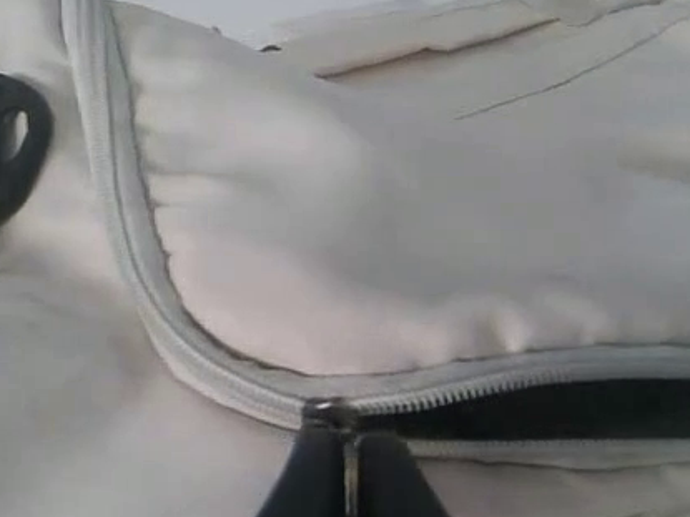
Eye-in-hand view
Tell me the distance from the viewpoint to pixel (5, 145). [mm] No need to be exact.

198

What's the camera's distance to pixel (15, 472)? [mm] No need to be exact.

147

If you measured straight from pixel (406, 49) to pixel (374, 497) with a ruler, what would you get? [mm] No need to be exact.

344

Tell me the distance between the camera and pixel (30, 509). [mm] No need to be exact.

145

